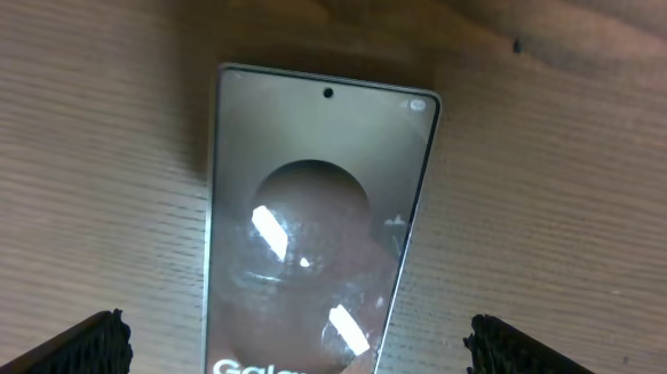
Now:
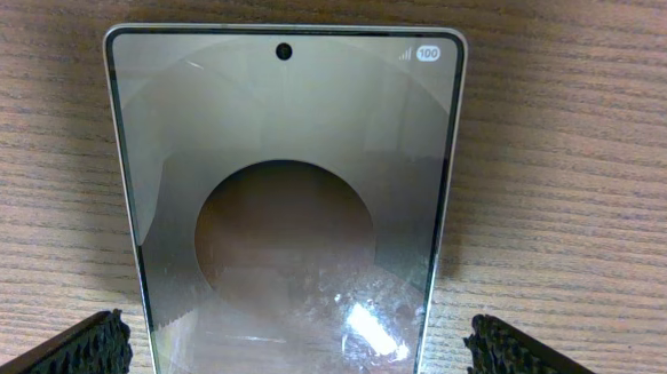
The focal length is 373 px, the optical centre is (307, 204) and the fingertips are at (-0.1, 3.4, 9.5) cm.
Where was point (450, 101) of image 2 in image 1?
[428, 136]
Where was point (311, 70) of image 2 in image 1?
[344, 106]
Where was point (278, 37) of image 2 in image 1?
[326, 83]
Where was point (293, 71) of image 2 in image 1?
[333, 106]
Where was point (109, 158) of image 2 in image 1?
[201, 146]
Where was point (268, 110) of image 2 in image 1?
[313, 128]
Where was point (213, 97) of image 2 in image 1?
[280, 115]
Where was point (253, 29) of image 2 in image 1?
[312, 77]
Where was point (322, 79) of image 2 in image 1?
[350, 113]
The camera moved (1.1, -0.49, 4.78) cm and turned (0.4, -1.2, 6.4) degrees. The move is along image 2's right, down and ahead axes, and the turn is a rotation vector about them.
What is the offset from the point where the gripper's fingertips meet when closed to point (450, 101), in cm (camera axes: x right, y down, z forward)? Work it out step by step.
Match in image 1: (428, 136)
Lens distortion: small
With the camera's turn undone = (428, 136) rotated by (-0.4, 1.2, -6.4) degrees = (428, 125)
Parallax in y = 125 − 101 = 24 px
Pixels from centre = 125 − 204 = -79 px
Depth = (focal length × move down − pixels from centre × move ahead) ÷ parallax = (373 × (-0.49) − (-79) × 4.78) ÷ 24 = (-182.77 − (-377.62)) ÷ 24 = 194.85 ÷ 24 = 8.1 cm
Right of the camera = (x − centre x) × depth ÷ focal length = (450 − 307) × 8.1 ÷ 373 = 3.1 cm
Down from the camera = (y − centre y) × depth ÷ focal length = (101 − 204) × 8.1 ÷ 373 = -2.2 cm
From the fingertips = (right, down, depth) − fingertips = (3.1, -2.2, 8.1) − (-0.1, 3.4, 9.5) = (3.2, -5.6, -1.4) cm
Is that point where the fingertips would close? no
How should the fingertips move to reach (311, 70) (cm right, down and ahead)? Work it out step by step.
Match in image 1: (344, 106)
Lens distortion: small
With the camera's turn undone = (344, 106) rotated by (-0.4, 1.2, -6.4) degrees = (341, 105)
Parallax in y = 105 − 70 = 35 px
Pixels from centre = 105 − 204 = -99 px
Depth = (focal length × move down − pixels from centre × move ahead) ÷ parallax = (373 × (-0.49) − (-99) × 4.78) ÷ 35 = (-182.77 − (-473.22)) ÷ 35 = 290.45 ÷ 35 = 8.3 cm
Right of the camera = (x − centre x) × depth ÷ focal length = (311 − 307) × 8.3 ÷ 373 = 0.1 cm
Down from the camera = (y − centre y) × depth ÷ focal length = (70 − 204) × 8.3 ÷ 373 = -3.0 cm
From the fingertips = (right, down, depth) − fingertips = (0.1, -3.0, 8.3) − (-0.1, 3.4, 9.5) = (0.2, -6.4, -1.2) cm
Is that point where the fingertips would close? no
